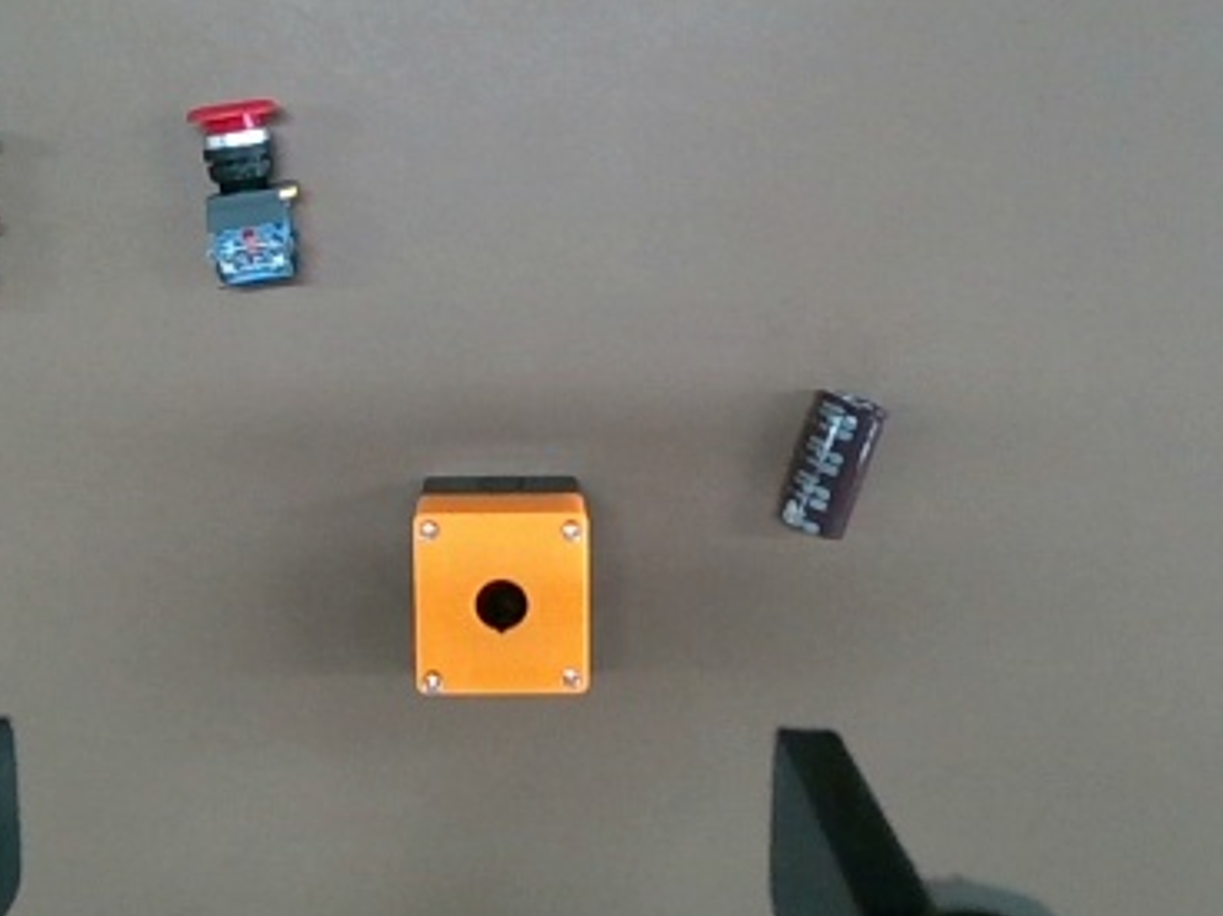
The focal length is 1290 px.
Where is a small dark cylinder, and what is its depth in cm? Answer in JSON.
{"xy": [828, 464], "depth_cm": 56.6}
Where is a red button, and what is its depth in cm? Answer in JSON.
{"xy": [244, 194], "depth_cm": 54.8}
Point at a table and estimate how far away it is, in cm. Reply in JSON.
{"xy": [401, 867], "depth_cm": 61.6}
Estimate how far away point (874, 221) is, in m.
0.573
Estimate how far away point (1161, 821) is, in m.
0.608
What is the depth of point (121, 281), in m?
0.582
